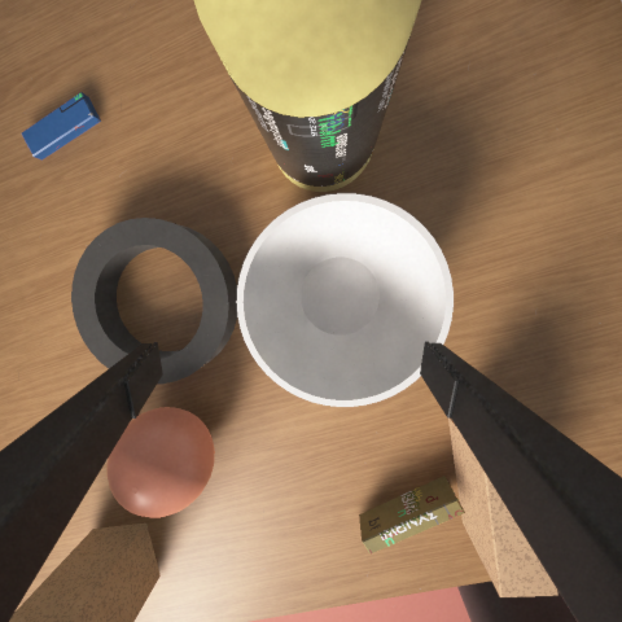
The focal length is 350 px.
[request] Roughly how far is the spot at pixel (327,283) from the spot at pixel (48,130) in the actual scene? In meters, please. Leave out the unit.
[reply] 0.22
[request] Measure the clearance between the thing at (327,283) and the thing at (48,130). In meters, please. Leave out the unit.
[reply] 0.15
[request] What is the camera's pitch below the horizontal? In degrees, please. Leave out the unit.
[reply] 82
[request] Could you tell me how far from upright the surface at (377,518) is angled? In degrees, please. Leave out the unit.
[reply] 0
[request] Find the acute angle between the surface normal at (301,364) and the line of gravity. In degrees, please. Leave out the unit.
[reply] 64
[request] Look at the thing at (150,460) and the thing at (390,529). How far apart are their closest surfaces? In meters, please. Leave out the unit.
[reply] 0.11
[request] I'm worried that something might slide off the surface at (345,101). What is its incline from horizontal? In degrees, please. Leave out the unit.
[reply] 90
